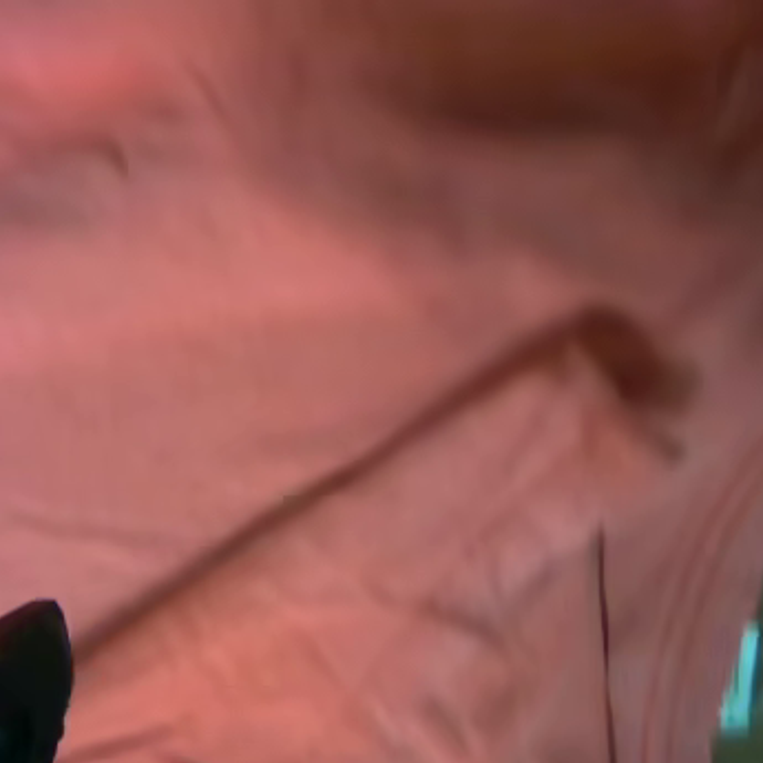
How far must the arm move sideways so the gripper is aligned with the cloth at (288, 321)?
(A) 35 millimetres to the left
(B) 35 millimetres to the right
-> (A)
I need the approach-axis distance from the fingertips to the cloth at (288, 321).
(A) 74 millimetres
(B) 110 millimetres
-> (B)
In the gripper frame, how far must I translate up or down so I'm aligned with the cloth at (288, 321)? Answer in mm.
-> 9 millimetres up.
